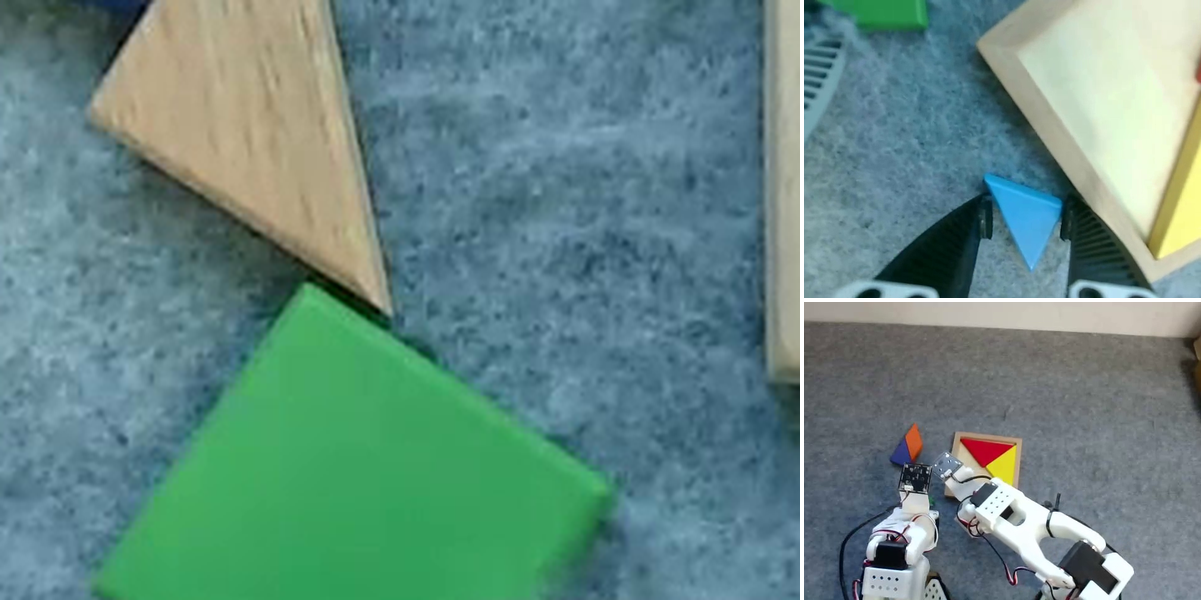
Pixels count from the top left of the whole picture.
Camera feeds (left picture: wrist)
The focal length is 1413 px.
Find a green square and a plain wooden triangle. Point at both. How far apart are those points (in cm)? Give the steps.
Green square: pixel (349, 513), depth ≈ 12.9 cm
Plain wooden triangle: pixel (254, 73), depth ≈ 13.4 cm
Difference in the image plane ≈ 4.3 cm
Depth difference = 13.4 - 12.9 = 0.5 cm
Distance = sqrt(difference in the image plane^2 + depth difference^2) = sqrt(4.3^2 + 0.5^2) = 4.3 cm
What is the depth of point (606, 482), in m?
0.130
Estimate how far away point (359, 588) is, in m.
0.129
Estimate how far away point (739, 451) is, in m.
0.137
